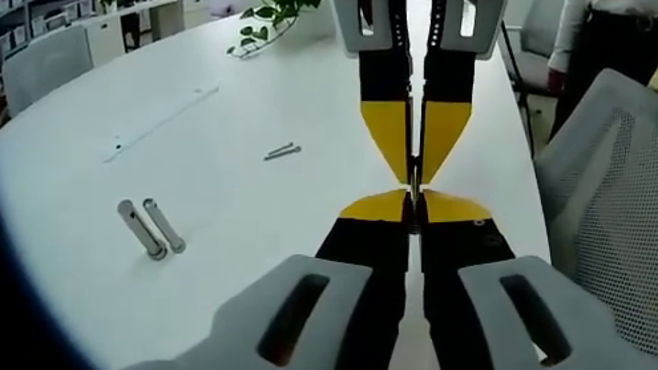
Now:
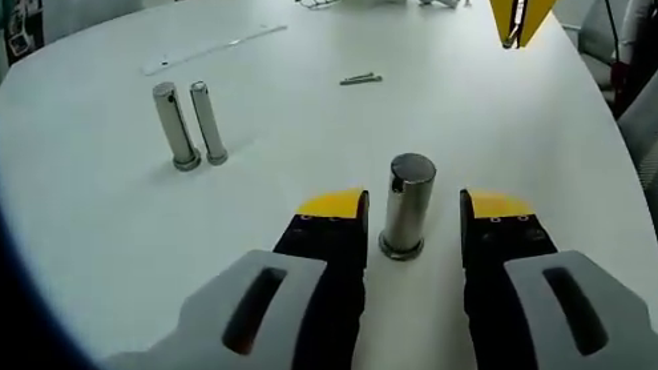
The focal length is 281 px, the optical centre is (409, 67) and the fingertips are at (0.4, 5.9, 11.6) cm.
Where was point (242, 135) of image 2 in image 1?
[193, 221]
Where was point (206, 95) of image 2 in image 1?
[156, 207]
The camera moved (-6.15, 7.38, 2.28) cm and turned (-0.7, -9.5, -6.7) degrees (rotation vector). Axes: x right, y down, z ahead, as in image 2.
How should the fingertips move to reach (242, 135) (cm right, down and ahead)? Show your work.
In image 1: (193, 221)
Lens distortion: too large to triangulate
Depth ~ 20.6 cm
Right of the camera ~ -14.4 cm
Down from the camera ~ 5.8 cm
From the fingertips = (right, down, depth) - fingertips = (-14.4, 5.8, 20.6) - (0.4, 5.9, 11.6) = (-14.8, -0.1, 9.0) cm
Between the fingers? no
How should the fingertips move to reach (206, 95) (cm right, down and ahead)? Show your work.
In image 1: (156, 207)
Lens distortion: too large to triangulate
Depth ~ 15.3 cm
Right of the camera ~ -13.7 cm
Down from the camera ~ 1.8 cm
From the fingertips = (right, down, depth) - fingertips = (-13.7, 1.8, 15.3) - (0.4, 5.9, 11.6) = (-14.1, -4.1, 3.7) cm
Between the fingers? no
